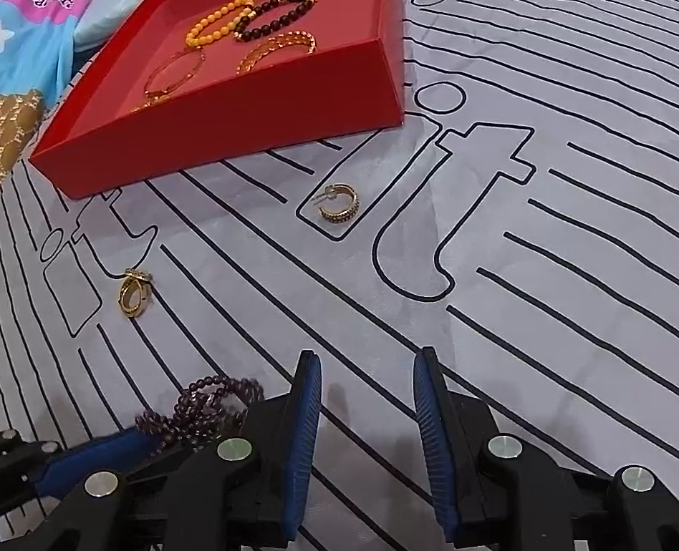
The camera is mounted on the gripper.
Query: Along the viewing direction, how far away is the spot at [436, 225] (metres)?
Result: 0.172 metres or so.
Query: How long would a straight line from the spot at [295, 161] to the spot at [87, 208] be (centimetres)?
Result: ~15.8 centimetres
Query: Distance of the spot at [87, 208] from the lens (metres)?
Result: Its depth is about 0.265 metres.
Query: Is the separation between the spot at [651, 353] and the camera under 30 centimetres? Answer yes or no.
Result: yes
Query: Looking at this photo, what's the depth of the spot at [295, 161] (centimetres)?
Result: 21.5 centimetres or so.
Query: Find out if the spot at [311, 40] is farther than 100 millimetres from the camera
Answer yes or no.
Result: yes
